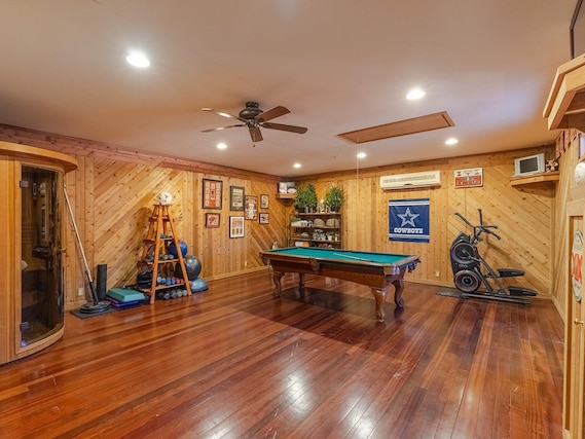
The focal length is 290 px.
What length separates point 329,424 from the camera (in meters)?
2.04

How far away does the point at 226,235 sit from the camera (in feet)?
23.4

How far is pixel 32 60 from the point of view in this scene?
226 cm

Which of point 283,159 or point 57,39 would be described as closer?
point 57,39

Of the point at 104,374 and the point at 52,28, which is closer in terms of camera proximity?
the point at 52,28

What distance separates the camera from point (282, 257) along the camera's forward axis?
4.98m

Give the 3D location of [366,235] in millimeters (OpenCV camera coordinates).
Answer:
(1863, 419, 7462)

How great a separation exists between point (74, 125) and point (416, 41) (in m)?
4.33

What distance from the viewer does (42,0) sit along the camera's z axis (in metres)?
1.65

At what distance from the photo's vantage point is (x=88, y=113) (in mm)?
3448

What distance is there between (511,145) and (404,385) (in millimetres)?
4862

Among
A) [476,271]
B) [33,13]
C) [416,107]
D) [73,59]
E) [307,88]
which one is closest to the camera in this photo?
[33,13]

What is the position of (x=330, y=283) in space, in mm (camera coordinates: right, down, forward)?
(820, 1400, 6408)

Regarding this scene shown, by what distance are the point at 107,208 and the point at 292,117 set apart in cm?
368

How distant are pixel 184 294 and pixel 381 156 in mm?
4770

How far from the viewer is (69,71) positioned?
2.44m

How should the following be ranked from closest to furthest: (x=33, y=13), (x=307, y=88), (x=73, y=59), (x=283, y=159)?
(x=33, y=13), (x=73, y=59), (x=307, y=88), (x=283, y=159)

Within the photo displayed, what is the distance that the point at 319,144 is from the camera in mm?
5070

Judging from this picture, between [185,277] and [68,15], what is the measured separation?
4.32m

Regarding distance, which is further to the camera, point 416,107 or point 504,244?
point 504,244

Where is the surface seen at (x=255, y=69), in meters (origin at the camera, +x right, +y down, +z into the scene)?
(-0.32, -1.29, 2.49)

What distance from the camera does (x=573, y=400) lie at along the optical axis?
160cm

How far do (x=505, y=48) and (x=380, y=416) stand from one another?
114 inches
